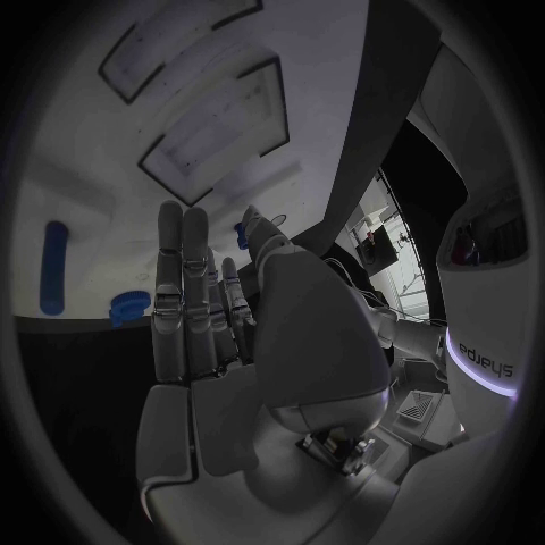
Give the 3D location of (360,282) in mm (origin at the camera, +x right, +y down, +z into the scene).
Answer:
(860, 70, 1279)

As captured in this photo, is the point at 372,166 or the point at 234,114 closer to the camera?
the point at 234,114

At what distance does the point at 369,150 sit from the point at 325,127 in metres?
0.094

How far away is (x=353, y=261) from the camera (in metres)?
1.395

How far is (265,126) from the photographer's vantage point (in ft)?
0.209

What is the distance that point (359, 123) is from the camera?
9.4 centimetres

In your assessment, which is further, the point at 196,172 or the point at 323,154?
the point at 323,154

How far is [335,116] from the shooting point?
0.083 meters

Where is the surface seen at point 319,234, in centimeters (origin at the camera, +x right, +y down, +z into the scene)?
(12.2, -7.4, 35.0)

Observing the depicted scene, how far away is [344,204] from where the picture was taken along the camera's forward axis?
0.839 feet

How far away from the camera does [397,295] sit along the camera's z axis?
2711 millimetres

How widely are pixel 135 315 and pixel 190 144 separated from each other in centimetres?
22.2

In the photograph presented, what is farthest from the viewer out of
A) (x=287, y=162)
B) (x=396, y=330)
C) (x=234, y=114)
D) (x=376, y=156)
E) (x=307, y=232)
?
(x=396, y=330)

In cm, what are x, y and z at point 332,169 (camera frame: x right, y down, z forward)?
(6.9, -9.0, 14.4)

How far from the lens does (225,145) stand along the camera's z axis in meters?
0.065

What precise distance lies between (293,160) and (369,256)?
1.802 meters

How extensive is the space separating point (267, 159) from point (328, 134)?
0.054 m

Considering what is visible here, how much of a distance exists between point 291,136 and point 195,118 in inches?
2.57

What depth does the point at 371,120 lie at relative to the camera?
0.094 metres

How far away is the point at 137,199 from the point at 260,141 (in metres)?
0.082

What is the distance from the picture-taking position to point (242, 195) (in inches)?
4.73

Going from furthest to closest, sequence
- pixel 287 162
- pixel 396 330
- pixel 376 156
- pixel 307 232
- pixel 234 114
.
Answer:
1. pixel 396 330
2. pixel 307 232
3. pixel 376 156
4. pixel 287 162
5. pixel 234 114

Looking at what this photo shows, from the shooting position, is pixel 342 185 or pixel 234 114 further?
pixel 342 185
